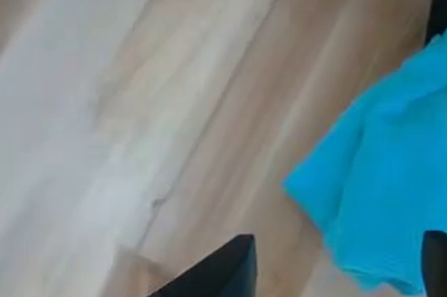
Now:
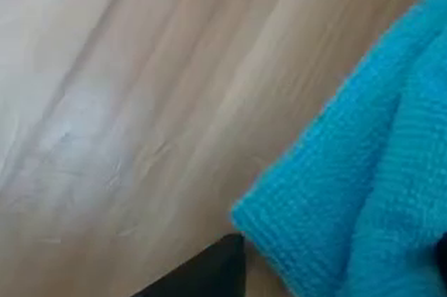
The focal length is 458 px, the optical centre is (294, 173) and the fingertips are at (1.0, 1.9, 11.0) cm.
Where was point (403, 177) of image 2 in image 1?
[365, 165]
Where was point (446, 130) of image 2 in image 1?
[385, 143]
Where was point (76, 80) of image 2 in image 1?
[206, 135]
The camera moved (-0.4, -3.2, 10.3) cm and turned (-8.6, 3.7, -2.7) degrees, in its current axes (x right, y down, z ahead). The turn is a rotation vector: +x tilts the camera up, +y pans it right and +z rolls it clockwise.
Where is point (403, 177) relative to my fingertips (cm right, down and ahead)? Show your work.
Match in image 1: (365, 165)
Lens distortion: small
Without the rotation = (365, 165) rotated by (8.6, -3.7, 2.7) degrees = (338, 99)
Parallax in y = 99 - 177 = -78 px
Pixels from centre = 99 - 173 = -74 px
Depth = (focal length * move down - pixels from centre * move ahead) / parallax = (458 * (-3.2) - (-74) * 10.3) / (-78) = (-1465.6 - (-762.2)) / (-78) = -703.4 / (-78) = 9.0 cm
Right of the camera = (x - centre x) * depth / focal length = (403 - 294) * 9.0 / 458 = 2.1 cm
Down from the camera = (y - centre y) * depth / focal length = (177 - 173) * 9.0 / 458 = 0.1 cm
Offset = (right, down, depth) - fingertips = (2.1, 0.1, 9.0) - (1.0, 1.9, 11.0) = (1.1, -1.8, -2.0) cm
If I closed now, would that point be between the fingertips? no
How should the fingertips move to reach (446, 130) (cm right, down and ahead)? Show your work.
Match in image 1: (385, 143)
Lens distortion: small
Without the rotation = (385, 143) rotated by (8.6, -3.7, 2.7) degrees = (359, 77)
Parallax in x = 359 - 446 = -87 px
Pixels from centre = 359 - 294 = 65 px
Depth = (focal length * move right - pixels from centre * move ahead) / parallax = (458 * (-0.4) - 65 * 10.3) / (-87) = (-183.2 - 669.5) / (-87) = -852.7 / (-87) = 9.8 cm
Right of the camera = (x - centre x) * depth / focal length = (446 - 294) * 9.8 / 458 = 3.3 cm
Down from the camera = (y - centre y) * depth / focal length = (130 - 173) * 9.8 / 458 = -0.9 cm
Offset = (right, down, depth) - fingertips = (3.3, -0.9, 9.8) - (1.0, 1.9, 11.0) = (2.3, -2.8, -1.2) cm
If I closed now, would that point be between the fingertips? no
